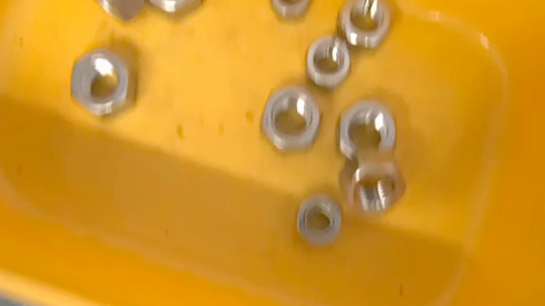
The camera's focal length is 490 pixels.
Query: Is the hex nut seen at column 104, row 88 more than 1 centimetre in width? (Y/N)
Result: Y
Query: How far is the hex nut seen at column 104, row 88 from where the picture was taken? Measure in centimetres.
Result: It's about 21.0 centimetres away.
